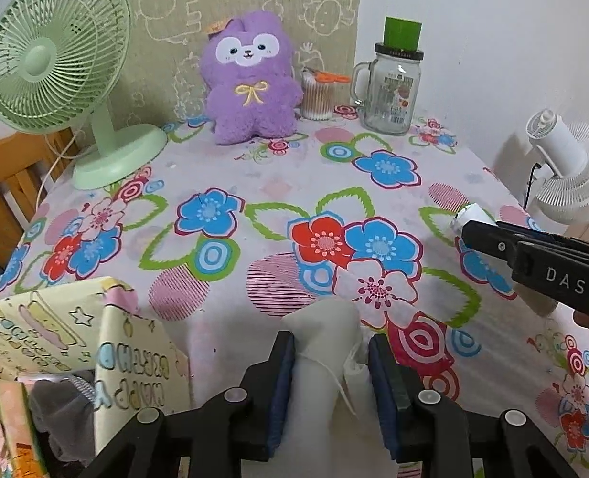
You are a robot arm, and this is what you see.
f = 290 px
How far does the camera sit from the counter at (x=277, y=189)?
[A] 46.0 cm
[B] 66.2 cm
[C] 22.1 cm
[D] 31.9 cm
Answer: [D] 31.9 cm
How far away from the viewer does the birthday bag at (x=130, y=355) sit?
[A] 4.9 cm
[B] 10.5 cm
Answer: [B] 10.5 cm
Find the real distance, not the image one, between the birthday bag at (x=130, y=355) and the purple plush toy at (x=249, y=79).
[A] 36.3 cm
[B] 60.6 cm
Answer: [A] 36.3 cm
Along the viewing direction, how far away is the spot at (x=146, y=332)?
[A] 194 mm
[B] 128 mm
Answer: [B] 128 mm
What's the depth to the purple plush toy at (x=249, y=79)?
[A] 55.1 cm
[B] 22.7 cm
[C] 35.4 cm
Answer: [C] 35.4 cm
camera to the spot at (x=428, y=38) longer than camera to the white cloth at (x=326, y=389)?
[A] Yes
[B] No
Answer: [A] Yes
